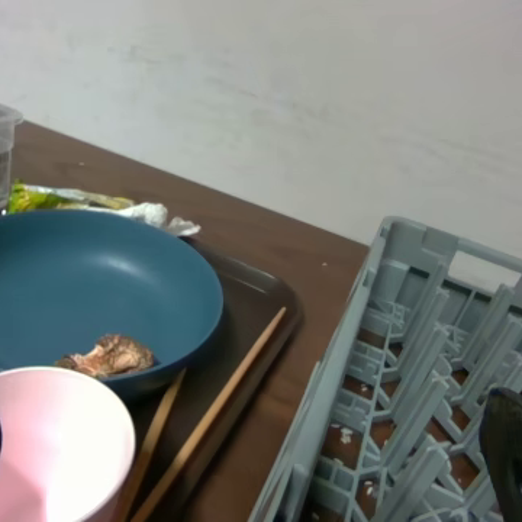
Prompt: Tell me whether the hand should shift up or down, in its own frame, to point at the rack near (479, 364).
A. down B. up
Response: A

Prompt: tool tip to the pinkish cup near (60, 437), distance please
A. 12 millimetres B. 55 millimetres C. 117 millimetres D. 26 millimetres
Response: C

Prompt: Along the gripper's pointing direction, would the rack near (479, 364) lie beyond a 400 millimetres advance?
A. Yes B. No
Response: B

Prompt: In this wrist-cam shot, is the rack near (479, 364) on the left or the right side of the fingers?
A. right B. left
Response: A

